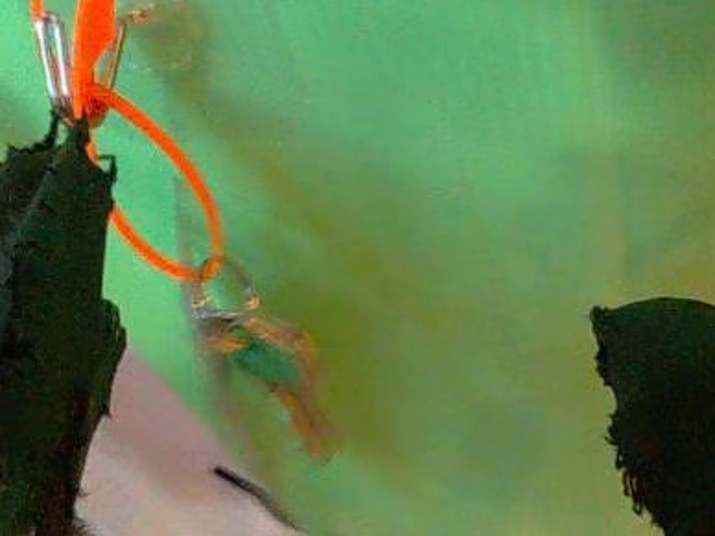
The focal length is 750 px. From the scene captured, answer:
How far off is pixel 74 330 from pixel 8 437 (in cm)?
1.3

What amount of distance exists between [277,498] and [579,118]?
0.25m

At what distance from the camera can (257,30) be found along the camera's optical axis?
0.12m

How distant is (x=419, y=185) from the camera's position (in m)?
0.13

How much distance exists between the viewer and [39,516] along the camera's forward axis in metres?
0.06

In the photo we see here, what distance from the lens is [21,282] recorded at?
65 mm

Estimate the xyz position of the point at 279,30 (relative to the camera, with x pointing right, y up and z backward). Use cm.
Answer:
(-1.2, 3.7, -11.4)

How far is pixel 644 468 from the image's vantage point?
9.0cm

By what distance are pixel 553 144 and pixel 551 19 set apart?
2.0cm

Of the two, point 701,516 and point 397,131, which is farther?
point 397,131

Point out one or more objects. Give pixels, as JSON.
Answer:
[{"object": "keys", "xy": [264, 345]}]

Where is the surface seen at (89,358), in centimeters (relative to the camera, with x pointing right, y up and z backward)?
(-2.7, -0.9, -7.4)

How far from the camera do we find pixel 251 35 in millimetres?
117

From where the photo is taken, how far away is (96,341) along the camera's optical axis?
7.6 cm

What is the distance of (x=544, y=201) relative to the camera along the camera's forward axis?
12.0 cm
